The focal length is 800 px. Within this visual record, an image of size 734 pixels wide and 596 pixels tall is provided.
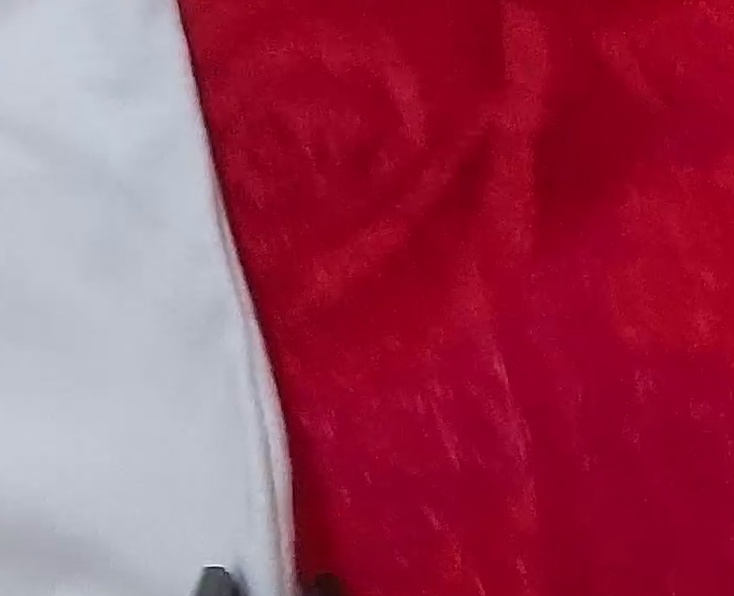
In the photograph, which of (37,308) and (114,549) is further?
(37,308)

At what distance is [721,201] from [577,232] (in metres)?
0.038

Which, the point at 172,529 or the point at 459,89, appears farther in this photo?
the point at 459,89

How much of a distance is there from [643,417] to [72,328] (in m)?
0.141

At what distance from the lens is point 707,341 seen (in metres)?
0.167

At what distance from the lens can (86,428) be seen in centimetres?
18.2

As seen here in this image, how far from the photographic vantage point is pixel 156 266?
204 mm

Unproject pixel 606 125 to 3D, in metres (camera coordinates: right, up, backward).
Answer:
(0.062, 0.045, -0.200)

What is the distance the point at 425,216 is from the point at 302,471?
6.9 centimetres

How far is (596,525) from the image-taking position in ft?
0.509

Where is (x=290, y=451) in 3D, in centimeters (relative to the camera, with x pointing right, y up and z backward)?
(-1.6, -3.3, -17.1)

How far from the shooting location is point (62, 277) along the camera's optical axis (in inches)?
8.17

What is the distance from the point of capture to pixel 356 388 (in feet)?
0.586

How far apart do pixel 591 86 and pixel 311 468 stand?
0.124 m

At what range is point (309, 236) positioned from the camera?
201mm

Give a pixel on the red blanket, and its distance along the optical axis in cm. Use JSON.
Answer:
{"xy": [659, 220], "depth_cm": 18.4}

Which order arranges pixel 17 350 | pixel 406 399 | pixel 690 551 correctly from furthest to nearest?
pixel 17 350, pixel 406 399, pixel 690 551

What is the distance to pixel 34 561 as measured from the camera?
0.514 feet
